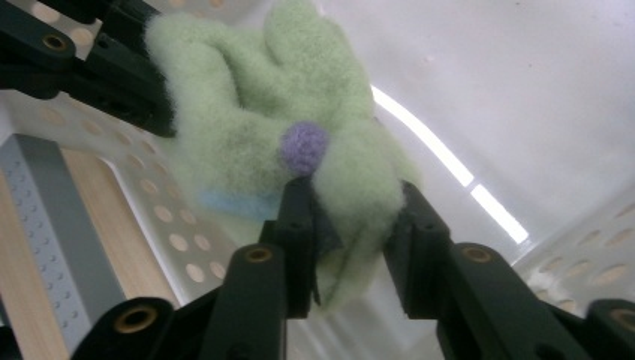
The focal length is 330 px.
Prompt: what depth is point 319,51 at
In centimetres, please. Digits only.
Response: 9.2

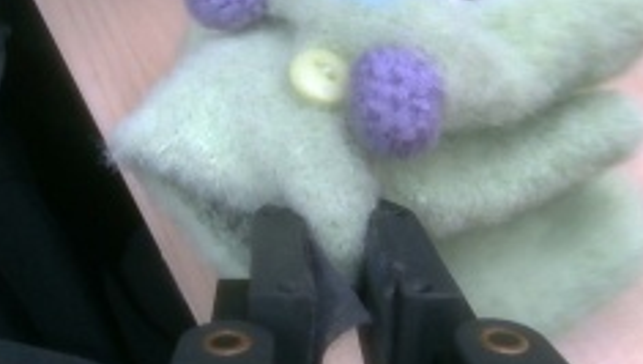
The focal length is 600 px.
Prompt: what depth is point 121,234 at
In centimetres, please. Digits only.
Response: 23.4

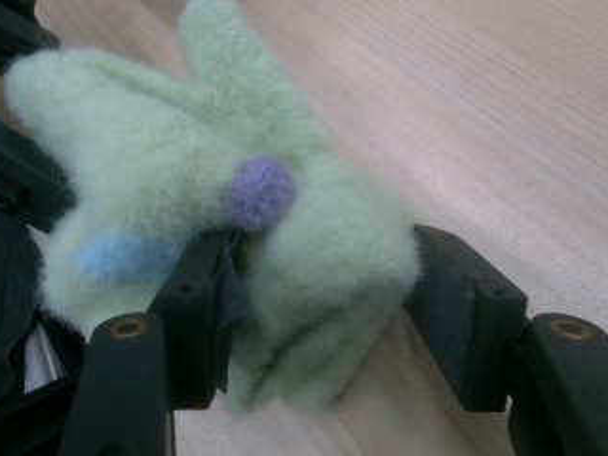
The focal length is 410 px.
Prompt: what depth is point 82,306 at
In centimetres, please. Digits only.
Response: 9.6

